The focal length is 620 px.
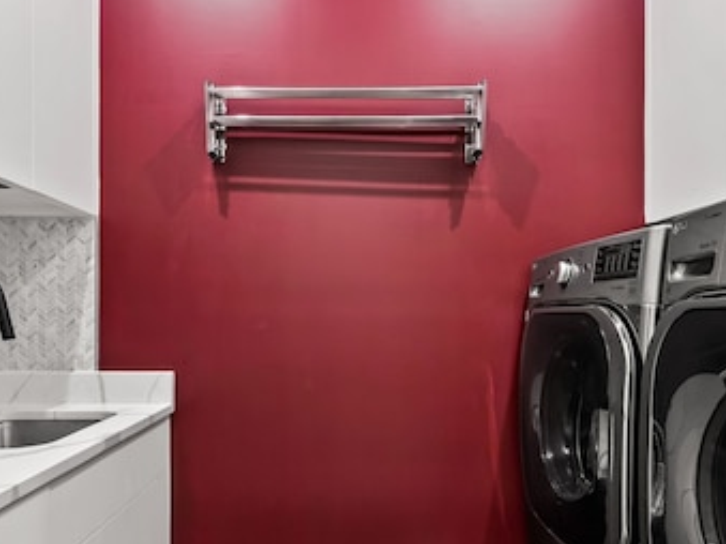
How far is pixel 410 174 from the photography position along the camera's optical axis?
1949mm

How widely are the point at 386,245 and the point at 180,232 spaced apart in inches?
25.0

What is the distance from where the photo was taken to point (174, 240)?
1912 millimetres

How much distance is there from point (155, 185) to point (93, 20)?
510mm

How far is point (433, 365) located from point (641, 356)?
0.81 m

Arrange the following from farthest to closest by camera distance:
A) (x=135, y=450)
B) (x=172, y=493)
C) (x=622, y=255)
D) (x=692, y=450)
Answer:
1. (x=172, y=493)
2. (x=135, y=450)
3. (x=622, y=255)
4. (x=692, y=450)

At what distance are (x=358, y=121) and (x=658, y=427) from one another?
1171 millimetres

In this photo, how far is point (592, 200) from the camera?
6.54ft

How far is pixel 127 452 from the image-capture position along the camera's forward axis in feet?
4.82

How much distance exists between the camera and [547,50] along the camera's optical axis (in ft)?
6.61

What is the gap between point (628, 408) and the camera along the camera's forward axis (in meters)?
1.18

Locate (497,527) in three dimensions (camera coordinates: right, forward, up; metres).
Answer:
(0.42, 1.87, -0.79)

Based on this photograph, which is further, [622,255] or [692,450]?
[622,255]

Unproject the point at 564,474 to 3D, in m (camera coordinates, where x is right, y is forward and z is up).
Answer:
(0.50, 1.53, -0.51)

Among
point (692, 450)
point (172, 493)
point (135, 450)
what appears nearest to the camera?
point (692, 450)

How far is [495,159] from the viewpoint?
1977 millimetres

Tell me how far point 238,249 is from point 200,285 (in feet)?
0.54

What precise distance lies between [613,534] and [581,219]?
1056 millimetres

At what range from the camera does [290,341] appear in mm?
1904

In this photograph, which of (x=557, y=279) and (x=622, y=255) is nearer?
(x=622, y=255)

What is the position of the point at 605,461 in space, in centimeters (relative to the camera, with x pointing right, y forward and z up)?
(50, 127, -39)

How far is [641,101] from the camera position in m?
2.02

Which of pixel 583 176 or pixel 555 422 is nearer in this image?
pixel 555 422
